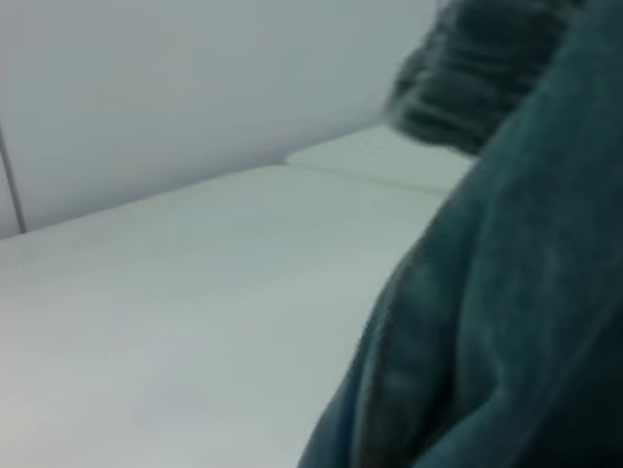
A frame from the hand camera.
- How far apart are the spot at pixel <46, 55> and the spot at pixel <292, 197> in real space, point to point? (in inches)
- 7.6 inches
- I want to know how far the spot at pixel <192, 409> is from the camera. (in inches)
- 19.9 inches
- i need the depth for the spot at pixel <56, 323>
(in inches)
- 25.5 inches
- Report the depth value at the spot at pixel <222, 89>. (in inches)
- 35.6 inches
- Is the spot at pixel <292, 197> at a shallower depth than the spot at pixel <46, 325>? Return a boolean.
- false
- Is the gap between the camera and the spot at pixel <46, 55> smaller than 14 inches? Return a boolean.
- false
